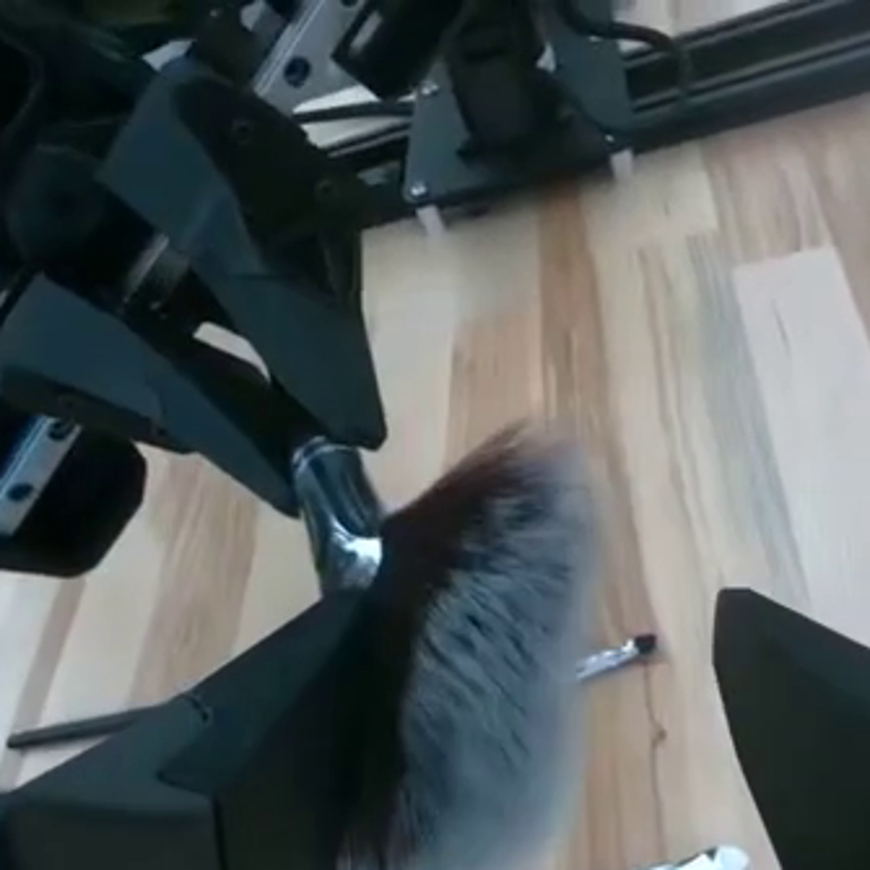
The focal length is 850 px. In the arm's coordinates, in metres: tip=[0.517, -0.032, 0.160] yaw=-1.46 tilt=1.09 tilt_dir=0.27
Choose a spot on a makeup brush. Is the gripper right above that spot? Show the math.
Makeup brush: at (486, 728)
Going straight down, the gripper lands at: (543, 615)
Gap right in the picture: about -0.009 m
Gap up in the picture: about -0.014 m
Picture right, in the arm's axes = (cos(yaw), sin(yaw)) = (cos(-1.46), sin(-1.46)) = (0.111, -0.994)
Picture up, in the arm's axes = (-sin(yaw), cos(yaw)) = (0.994, 0.111)
Move = gap right * picture right + gap up * picture up = -0.009 * (0.111, -0.994) + (-0.014) * (0.994, 0.111) = (-0.015, 0.007) m
New position = tip + move = (0.517, -0.032) + (-0.015, 0.007) = (0.502, -0.025) m
Length of the move = sqrt((-0.015)^2 + 0.007^2) = 0.017 m
Lined up (within 0.02 m)? 0.017 < 0.02, so yes
